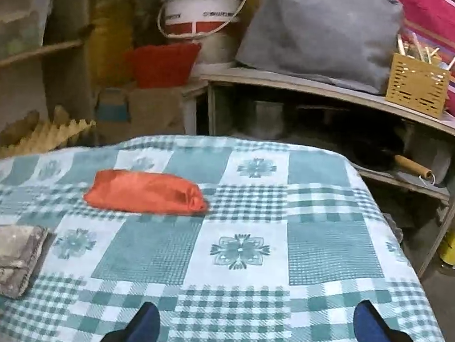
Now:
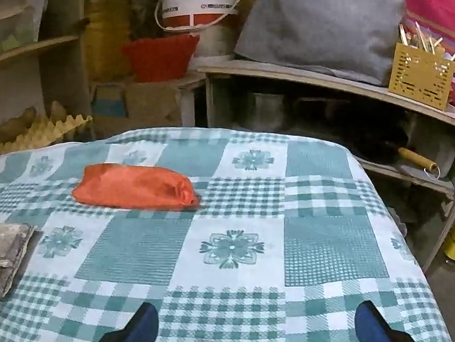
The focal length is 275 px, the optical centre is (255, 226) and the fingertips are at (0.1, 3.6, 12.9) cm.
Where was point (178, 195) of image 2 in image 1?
[188, 201]
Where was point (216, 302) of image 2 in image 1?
[227, 300]
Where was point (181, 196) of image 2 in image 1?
[191, 202]
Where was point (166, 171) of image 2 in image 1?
[175, 177]
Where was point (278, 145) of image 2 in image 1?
[280, 153]
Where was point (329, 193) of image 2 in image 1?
[329, 200]
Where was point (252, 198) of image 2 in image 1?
[257, 204]
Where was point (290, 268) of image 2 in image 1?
[293, 268]
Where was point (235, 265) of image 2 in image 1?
[244, 266]
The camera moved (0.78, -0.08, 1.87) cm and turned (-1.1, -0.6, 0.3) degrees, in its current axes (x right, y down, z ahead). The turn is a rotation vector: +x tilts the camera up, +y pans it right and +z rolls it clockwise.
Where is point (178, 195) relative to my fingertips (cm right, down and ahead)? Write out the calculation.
Same point in image 1: (188, 201)
Lens distortion: small
With the camera's turn undone = (188, 201) rotated by (1.1, 0.6, -0.3) degrees = (191, 196)
Disparity in x = 191 − 178 = 13 px
Pixels from centre = 191 − 255 = -64 px
Depth = (focal length × move right − pixels from centre × move ahead) / disparity = (275 × 0.78 − (-64) × 1.87) / 13 = (214.5 − (-119.68)) / 13 = 334.18 / 13 = 25.7 cm
Right of the camera ≈ -7.4 cm
Down from the camera ≈ -3.0 cm
Offset = (right, down, depth) − fingertips = (-7.4, -3.0, 25.7) − (0.1, 3.6, 12.9) = (-7.5, -6.6, 12.8) cm
If I closed now, would that point be between the fingertips? no
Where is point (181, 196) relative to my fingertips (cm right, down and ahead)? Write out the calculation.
Same point in image 1: (191, 202)
Lens distortion: small
With the camera's turn undone = (191, 202) rotated by (1.1, 0.6, -0.3) degrees = (194, 197)
Disparity in x = 194 − 181 = 13 px
Pixels from centre = 194 − 255 = -61 px
Depth = (focal length × move right − pixels from centre × move ahead) / disparity = (275 × 0.78 − (-61) × 1.87) / 13 = (214.5 − (-114.07)) / 13 = 328.57 / 13 = 25.3 cm
Right of the camera = (x − centre x) × depth / focal length = (181 − 255) × 25.3 / 275 = -6.8 cm
Down from the camera = (y − centre y) × depth / focal length = (196 − 226) × 25.3 / 275 = -2.8 cm
Offset = (right, down, depth) − fingertips = (-6.8, -2.8, 25.3) − (0.1, 3.6, 12.9) = (-6.9, -6.4, 12.4) cm
If I closed now, would that point be between the fingertips? no
